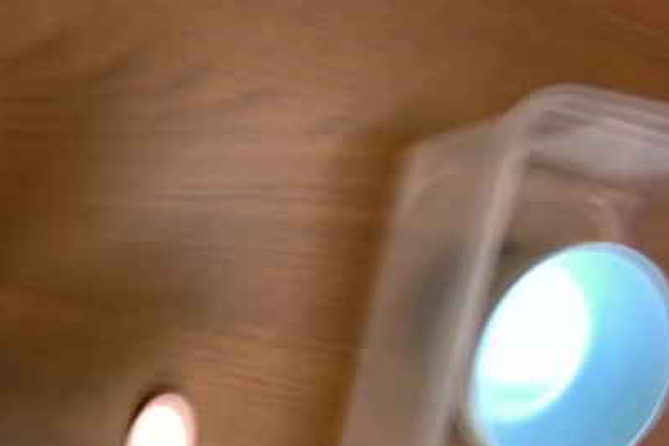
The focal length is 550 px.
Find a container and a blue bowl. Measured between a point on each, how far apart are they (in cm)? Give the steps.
Container: pixel (602, 166), depth: about 30.8 cm
Blue bowl: pixel (580, 344), depth: about 31.3 cm
Gap in the image plane: about 10.2 cm
Depth gap = 31.3 - 30.8 = 0.5 cm
Total distance = sqrt(gap in the image plane^2 + depth gap^2) = sqrt(10.2^2 + 0.5^2) = 10.2 cm
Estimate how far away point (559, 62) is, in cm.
30.3
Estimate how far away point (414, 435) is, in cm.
33.0
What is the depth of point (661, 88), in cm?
32.3
